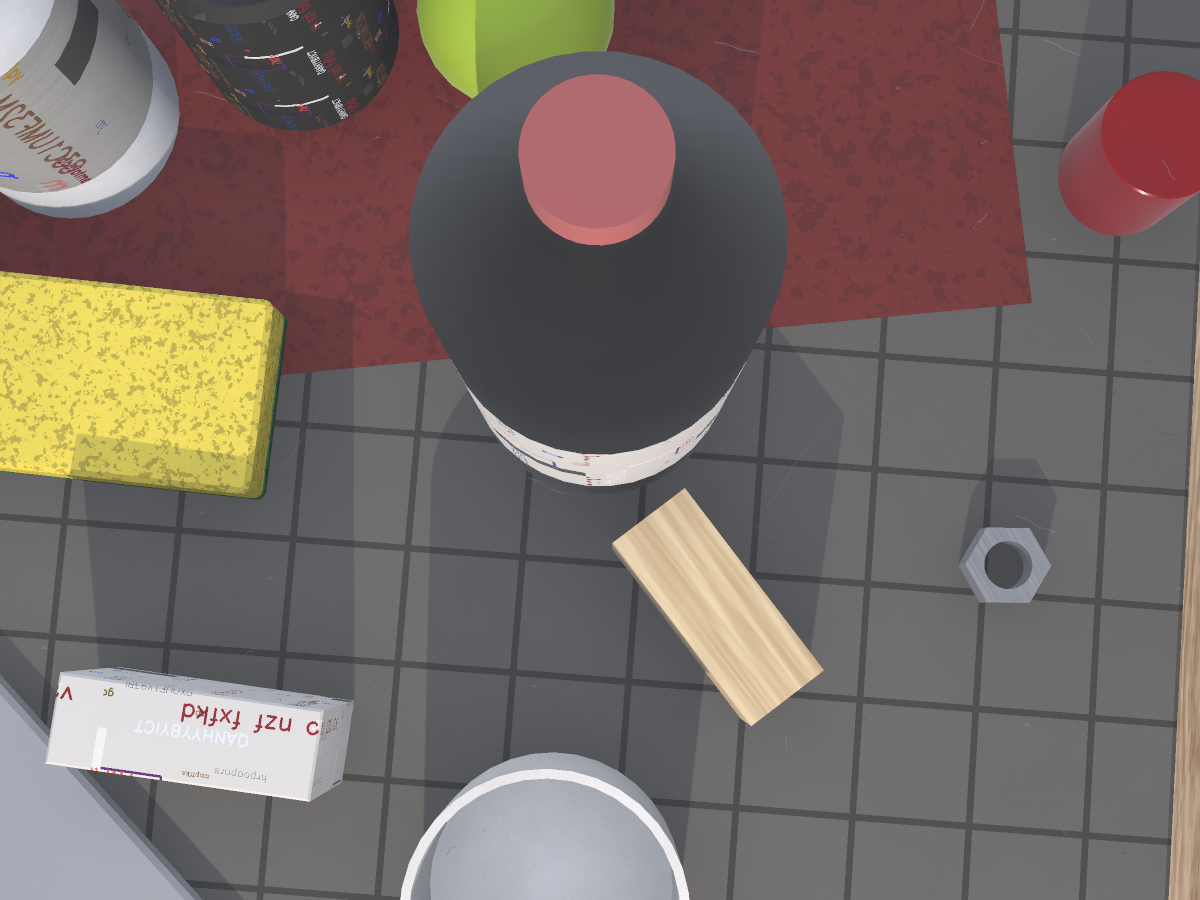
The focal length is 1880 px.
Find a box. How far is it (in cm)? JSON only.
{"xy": [200, 732], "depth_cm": 58.5}
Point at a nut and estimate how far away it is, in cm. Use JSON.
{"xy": [1029, 558], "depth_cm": 65.1}
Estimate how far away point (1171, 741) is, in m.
0.656
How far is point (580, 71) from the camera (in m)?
0.420
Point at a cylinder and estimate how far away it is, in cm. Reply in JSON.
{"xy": [1135, 155], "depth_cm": 61.4}
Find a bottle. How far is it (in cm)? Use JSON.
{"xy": [598, 262], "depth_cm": 38.3}
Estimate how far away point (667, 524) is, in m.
0.616
